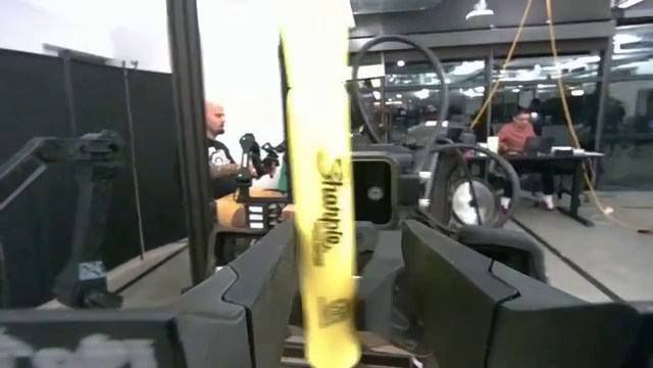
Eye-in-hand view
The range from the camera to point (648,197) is 406.3 centimetres.
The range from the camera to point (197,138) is 49.4 centimetres.
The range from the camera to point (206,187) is 50.7 centimetres.
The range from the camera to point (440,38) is 429.3 centimetres.
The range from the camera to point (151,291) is 257.0 centimetres.
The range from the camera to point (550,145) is 383.3 centimetres.
